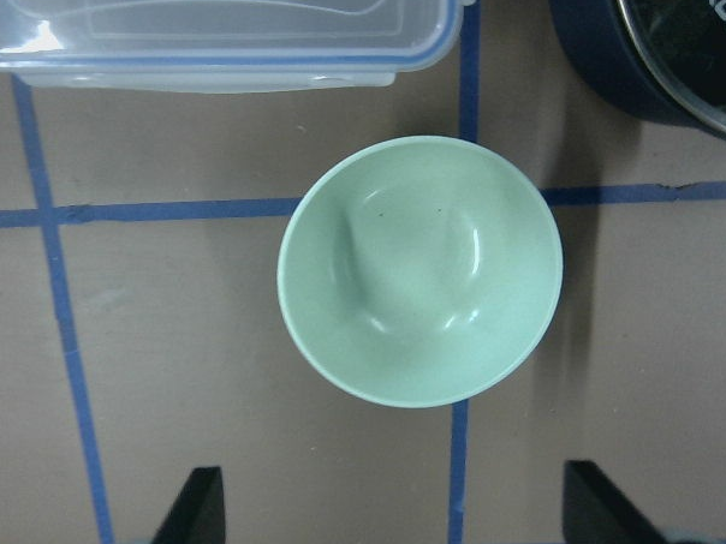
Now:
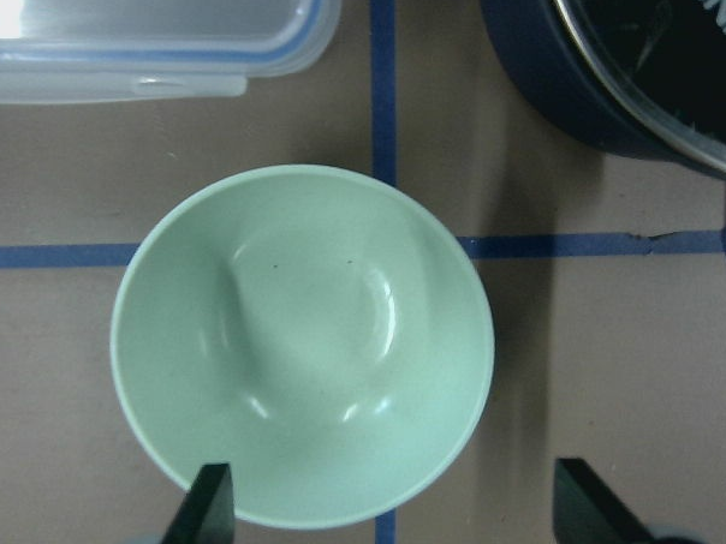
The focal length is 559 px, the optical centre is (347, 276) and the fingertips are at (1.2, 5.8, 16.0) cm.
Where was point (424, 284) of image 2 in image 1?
[504, 224]
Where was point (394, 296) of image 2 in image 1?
[477, 235]
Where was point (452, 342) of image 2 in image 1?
[526, 269]
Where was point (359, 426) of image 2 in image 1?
[447, 337]
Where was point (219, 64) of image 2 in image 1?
[376, 65]
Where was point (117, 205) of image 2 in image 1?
[256, 169]
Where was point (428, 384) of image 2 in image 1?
[504, 303]
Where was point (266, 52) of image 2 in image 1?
[412, 55]
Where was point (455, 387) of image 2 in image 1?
[528, 303]
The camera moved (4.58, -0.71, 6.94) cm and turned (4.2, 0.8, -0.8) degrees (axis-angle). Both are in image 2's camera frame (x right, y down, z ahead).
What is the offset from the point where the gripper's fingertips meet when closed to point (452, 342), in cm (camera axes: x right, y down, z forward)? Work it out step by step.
Match in image 1: (526, 269)
Lens distortion: small
Corrected for the turn = (526, 269) rotated by (-4.2, -0.8, 0.8) degrees = (518, 312)
Shift in x = 518 − 452 = 66 px
Pixels from centre = 518 − 347 = 171 px
Depth = (focal length × move right − pixels from centre × move ahead) ÷ shift = (559 × 4.58 − 171 × 6.94) ÷ 66 = (2560.22 − 1186.74) ÷ 66 = 1373.48 ÷ 66 = 20.8 cm
Right of the camera = (x − centre x) × depth ÷ focal length = (452 − 347) × 20.8 ÷ 559 = 3.9 cm
Down from the camera = (y − centre y) × depth ÷ focal length = (342 − 276) × 20.8 ÷ 559 = 2.5 cm
Offset = (right, down, depth) − fingertips = (3.9, 2.5, 20.8) − (1.2, 5.8, 16.0) = (2.7, -3.3, 4.8) cm
Would the fingertips close on that exact spot? no
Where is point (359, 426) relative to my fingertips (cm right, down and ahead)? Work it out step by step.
Match in image 1: (447, 337)
Lens distortion: small
Corrected for the turn = (447, 337) rotated by (-4.2, -0.8, 0.8) degrees = (439, 380)
Shift in x = 439 − 359 = 80 px
Pixels from centre = 439 − 347 = 92 px
Depth = (focal length × move right − pixels from centre × move ahead) ÷ shift = (559 × 4.58 − 92 × 6.94) ÷ 80 = (2560.22 − 638.48) ÷ 80 = 1921.74 ÷ 80 = 24.0 cm
Right of the camera = (x − centre x) × depth ÷ focal length = (359 − 347) × 24.0 ÷ 559 = 0.5 cm
Down from the camera = (y − centre y) × depth ÷ focal length = (426 − 276) × 24.0 ÷ 559 = 6.4 cm
Offset = (right, down, depth) − fingertips = (0.5, 6.4, 24.0) − (1.2, 5.8, 16.0) = (-0.7, 0.6, 8.0) cm
Would the fingertips close on that exact spot? no
